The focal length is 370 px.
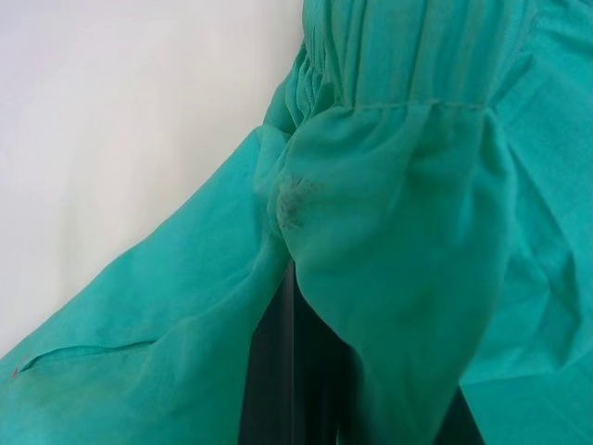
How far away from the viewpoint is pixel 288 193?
0.227ft

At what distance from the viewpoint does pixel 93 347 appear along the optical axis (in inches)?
4.89

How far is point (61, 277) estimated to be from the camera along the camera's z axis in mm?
157

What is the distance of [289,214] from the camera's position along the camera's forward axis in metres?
0.07

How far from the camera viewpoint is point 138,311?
0.12 m

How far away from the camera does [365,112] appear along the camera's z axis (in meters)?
0.07

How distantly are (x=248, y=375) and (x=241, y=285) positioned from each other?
0.119 ft

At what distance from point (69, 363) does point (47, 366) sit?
0.01 metres

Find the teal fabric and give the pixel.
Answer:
[389,233]

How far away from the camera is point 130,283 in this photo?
0.13 m

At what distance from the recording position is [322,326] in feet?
0.21

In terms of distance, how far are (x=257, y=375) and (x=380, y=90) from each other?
0.06m

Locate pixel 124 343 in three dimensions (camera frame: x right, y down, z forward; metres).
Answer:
(-0.057, 0.040, 0.121)

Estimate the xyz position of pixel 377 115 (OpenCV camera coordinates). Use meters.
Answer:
(0.015, -0.020, 0.068)

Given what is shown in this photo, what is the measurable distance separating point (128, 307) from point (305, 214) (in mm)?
90
